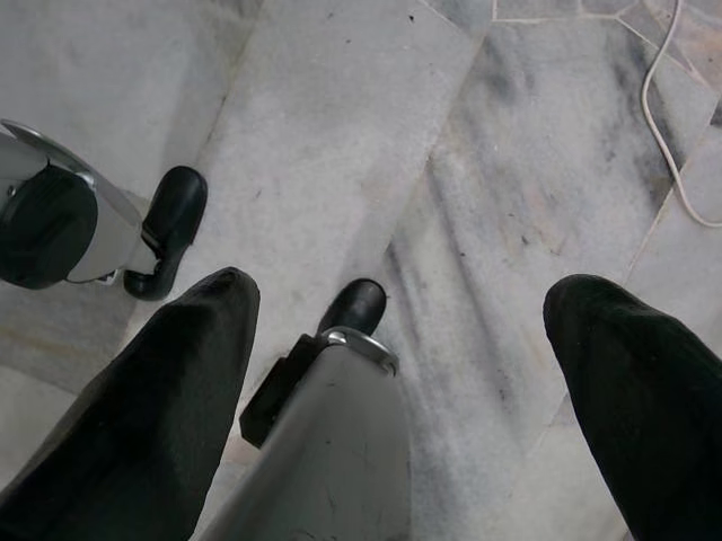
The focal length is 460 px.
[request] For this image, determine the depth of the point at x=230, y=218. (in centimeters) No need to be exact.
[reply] 63
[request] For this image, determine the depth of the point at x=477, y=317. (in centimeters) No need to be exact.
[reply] 64
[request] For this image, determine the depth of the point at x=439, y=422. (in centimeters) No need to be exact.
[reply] 65
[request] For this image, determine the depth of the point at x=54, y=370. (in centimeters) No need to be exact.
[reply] 66
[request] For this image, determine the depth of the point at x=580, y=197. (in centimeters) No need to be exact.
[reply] 63
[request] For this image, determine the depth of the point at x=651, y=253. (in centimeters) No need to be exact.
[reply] 63
